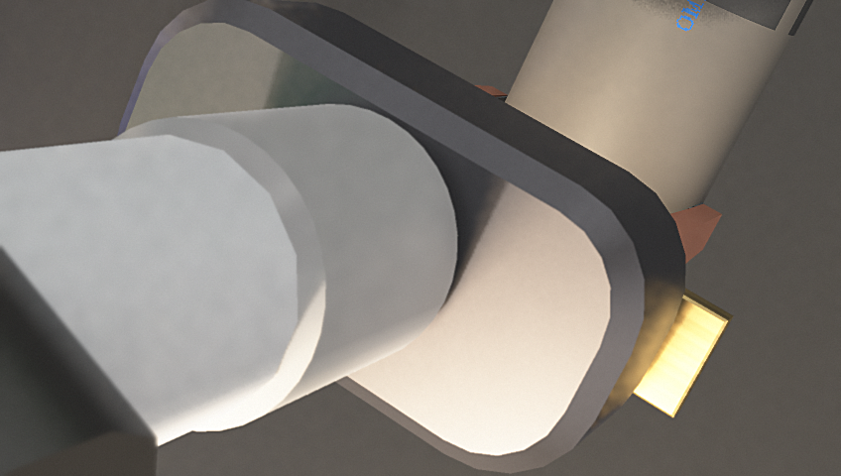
[INFO] the surface at column 725, row 207 camera depth: 65.1 centimetres
[INFO] the surface at column 622, row 159 depth from viewpoint: 34.3 centimetres
[INFO] the surface at column 210, row 415 camera distance: 18.2 centimetres
[INFO] front-most of the surface at column 556, row 338, the surface at column 175, row 252: the surface at column 175, row 252
[INFO] Euclidean the surface at column 725, row 207–the surface at column 556, row 338: 44.3 centimetres
[INFO] range to the surface at column 159, row 431: 16.7 centimetres
